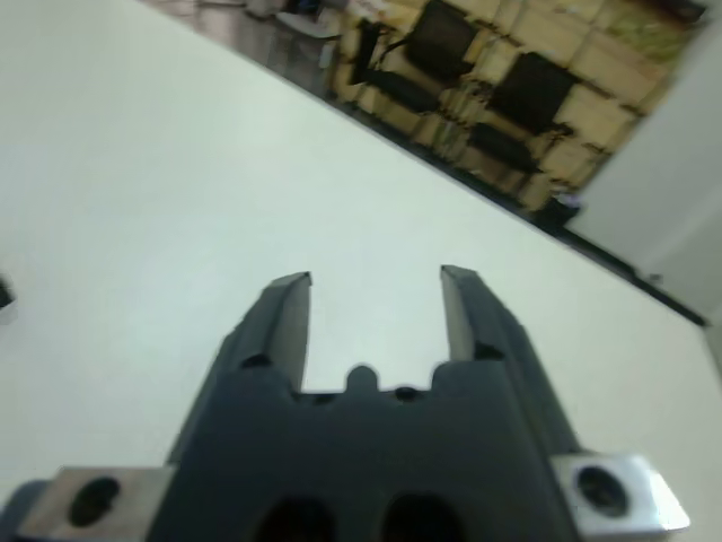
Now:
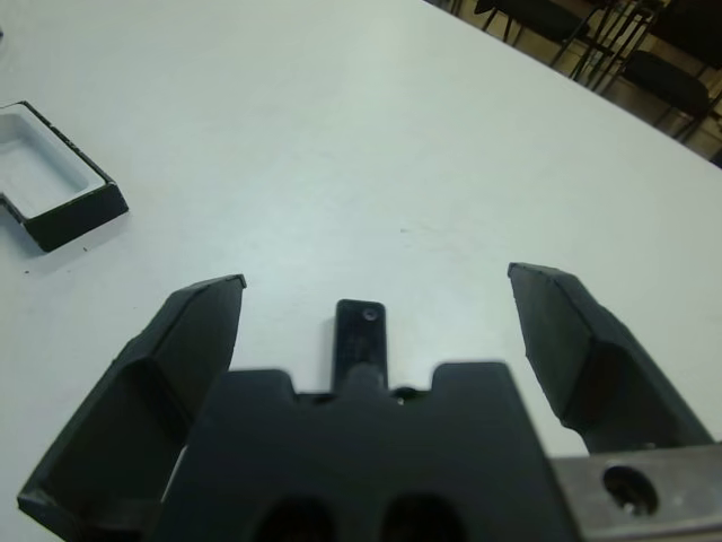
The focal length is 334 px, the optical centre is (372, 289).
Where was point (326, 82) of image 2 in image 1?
[212, 163]
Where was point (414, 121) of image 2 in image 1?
[295, 197]
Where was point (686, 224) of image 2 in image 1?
[505, 267]
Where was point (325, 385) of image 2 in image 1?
hidden
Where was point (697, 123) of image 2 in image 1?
[528, 178]
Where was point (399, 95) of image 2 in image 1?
[281, 174]
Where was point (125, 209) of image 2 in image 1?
[11, 299]
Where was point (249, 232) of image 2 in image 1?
[145, 308]
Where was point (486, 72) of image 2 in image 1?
[353, 153]
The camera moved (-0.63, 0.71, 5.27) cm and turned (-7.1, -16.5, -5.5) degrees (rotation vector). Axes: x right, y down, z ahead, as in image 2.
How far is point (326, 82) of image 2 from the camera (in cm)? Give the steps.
Match in image 1: (212, 163)
Lens distortion: small
With the camera's turn undone = (212, 163) rotated by (7.1, 16.5, 5.5) degrees = (327, 116)
Disparity in y = 116 - 82 = 34 px
Pixels from centre = 116 - 289 = -173 px
Depth = (focal length × move down - pixels from centre × move ahead) / disparity = (334 × 0.71 - (-173) × 5.27) / 34 = (237.14 - (-911.71)) / 34 = 1148.85 / 34 = 33.8 cm
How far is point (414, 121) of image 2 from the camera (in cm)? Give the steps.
Match in image 1: (295, 197)
Lens distortion: small
With the camera's turn undone = (295, 197) rotated by (7.1, 16.5, 5.5) degrees = (403, 150)
Disparity in y = 150 - 121 = 29 px
Pixels from centre = 150 - 289 = -139 px
Depth = (focal length × move down - pixels from centre × move ahead) / disparity = (334 × 0.71 - (-139) × 5.27) / 29 = (237.14 - (-732.53)) / 29 = 969.67 / 29 = 33.4 cm
